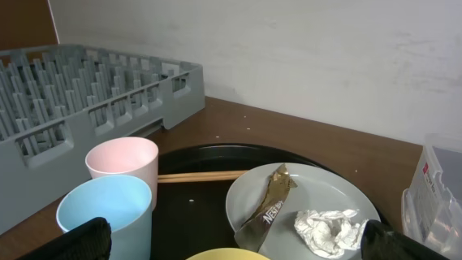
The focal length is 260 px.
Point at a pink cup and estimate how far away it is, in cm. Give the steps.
Location: (124, 156)
Edge pixels: (97, 146), (157, 178)
Span in pixels = √((157 - 97)² + (178 - 146)²) = 68 px
Actual span ≈ 8.1 cm
Depth = focal length · actual span / span in pixels = 260 · 8.1 / 68 = 31.0 cm
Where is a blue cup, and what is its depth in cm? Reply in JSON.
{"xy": [113, 197], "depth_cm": 26.8}
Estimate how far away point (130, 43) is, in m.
0.79
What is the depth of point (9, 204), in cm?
30.1
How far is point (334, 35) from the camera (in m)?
0.54
